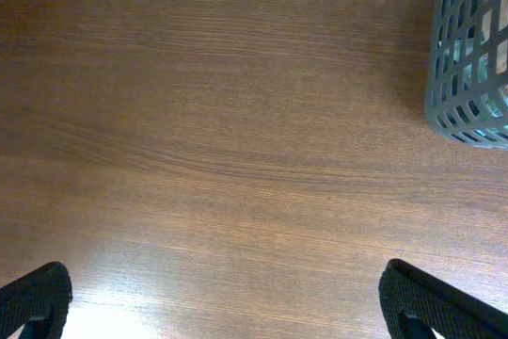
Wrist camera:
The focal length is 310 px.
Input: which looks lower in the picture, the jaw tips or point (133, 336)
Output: Point (133, 336).
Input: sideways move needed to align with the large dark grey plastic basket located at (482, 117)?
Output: 21 cm to the right.
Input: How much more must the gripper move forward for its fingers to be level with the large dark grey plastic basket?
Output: 18 cm.
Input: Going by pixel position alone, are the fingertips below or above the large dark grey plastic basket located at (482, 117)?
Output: Below.
